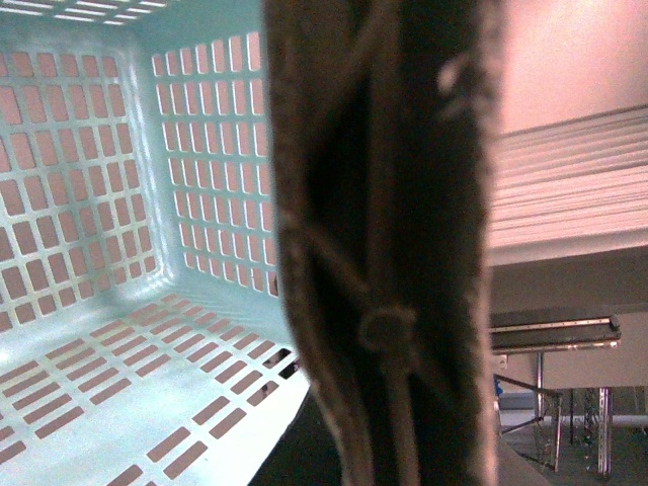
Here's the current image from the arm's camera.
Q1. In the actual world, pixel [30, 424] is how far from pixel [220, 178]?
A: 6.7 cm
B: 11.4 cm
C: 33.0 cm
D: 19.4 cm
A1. D: 19.4 cm

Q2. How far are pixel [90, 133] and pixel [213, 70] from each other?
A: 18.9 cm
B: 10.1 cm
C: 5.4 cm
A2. B: 10.1 cm

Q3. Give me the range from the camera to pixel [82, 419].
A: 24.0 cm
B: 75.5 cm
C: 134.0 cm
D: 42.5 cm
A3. A: 24.0 cm

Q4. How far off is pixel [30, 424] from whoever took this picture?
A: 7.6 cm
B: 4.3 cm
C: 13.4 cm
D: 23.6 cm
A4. D: 23.6 cm

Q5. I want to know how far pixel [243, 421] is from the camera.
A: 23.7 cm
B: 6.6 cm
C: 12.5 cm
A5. A: 23.7 cm

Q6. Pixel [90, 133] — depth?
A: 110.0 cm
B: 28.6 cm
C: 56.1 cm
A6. B: 28.6 cm

